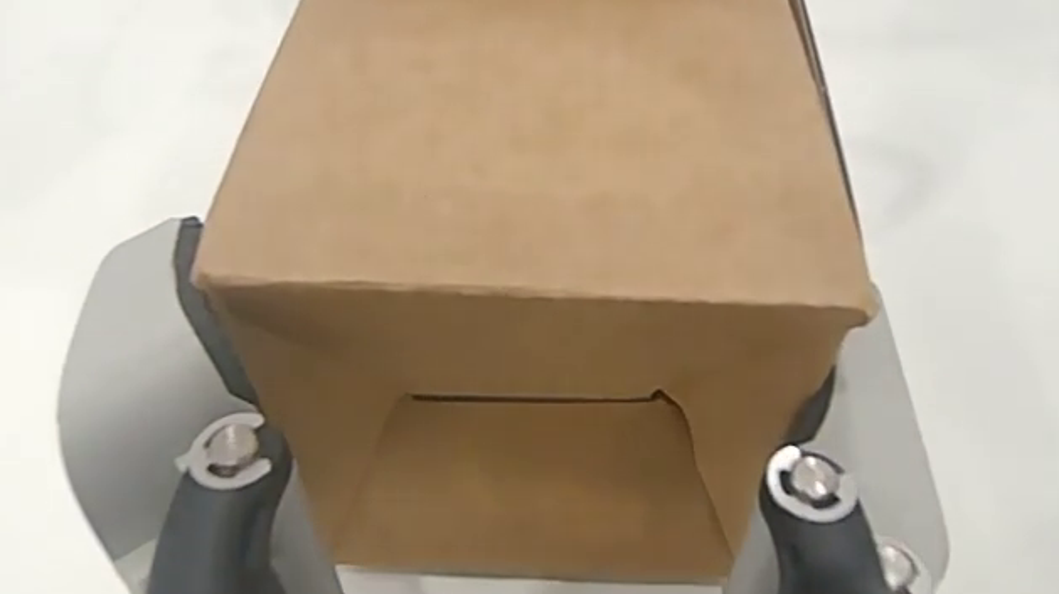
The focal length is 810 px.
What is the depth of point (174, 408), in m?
0.088
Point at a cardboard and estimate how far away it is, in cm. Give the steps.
Location: (529, 259)
Endpoints: (212, 207), (853, 218)
Apparent size = √((853 − 212)² + (218 − 207)²) = 641 px
Physical size ≈ 7.9 cm
Distance = focal length × physical size / apparent size = 810 × 7.9 / 641 = 10.0 cm
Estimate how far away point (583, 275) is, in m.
0.091
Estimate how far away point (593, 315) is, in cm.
9.2
